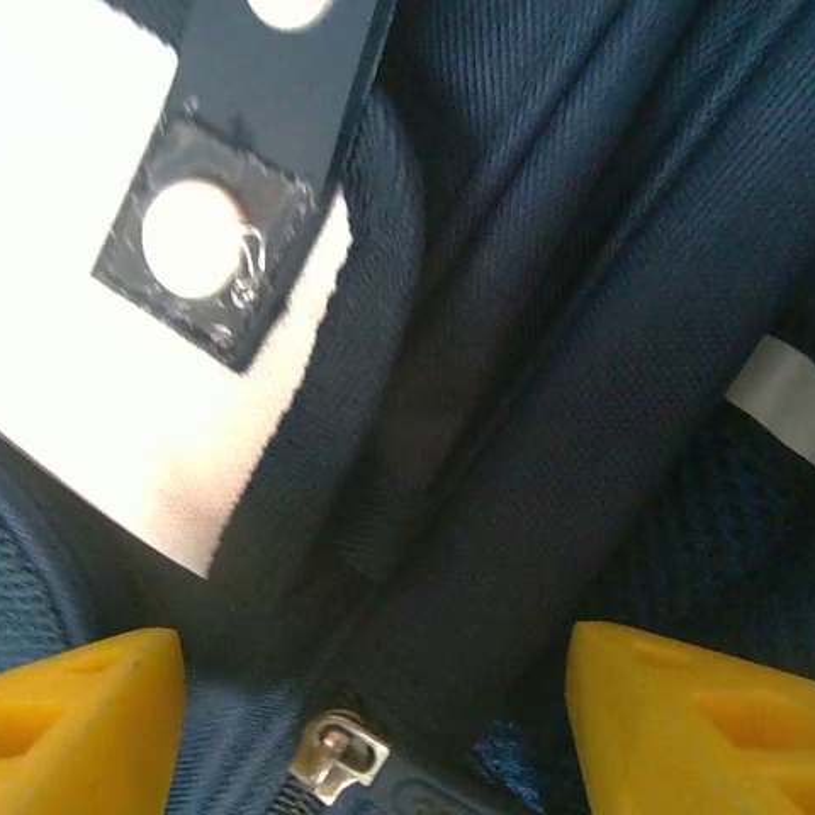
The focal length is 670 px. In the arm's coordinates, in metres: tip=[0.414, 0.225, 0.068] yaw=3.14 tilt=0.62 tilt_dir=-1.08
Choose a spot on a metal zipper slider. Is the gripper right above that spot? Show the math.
Metal zipper slider: pixel (338, 756)
Spot straight below the gripper: (374, 662)
Offset right in the image: about -0.006 m
Offset up in the image: about -0.013 m
Image right, in the arm's axes = (cos(yaw), sin(yaw)) = (cos(3.14), sin(3.14)) = (-1.000, 0.002)
Image up, in the arm's axes = (-sin(yaw), cos(yaw)) = (-0.002, -1.000)
Move = offset right * image right + offset up * image up = -0.006 * (-1.000, 0.002) + (-0.013) * (-0.002, -1.000) = (0.006, 0.013) m
New position = tip + move = (0.414, 0.225) + (0.006, 0.013) = (0.420, 0.238) m
Distance to move = sqrt(0.006^2 + 0.013^2) = 0.014 m
Lined up (within 0.02 m)? 0.014 < 0.02, so yes
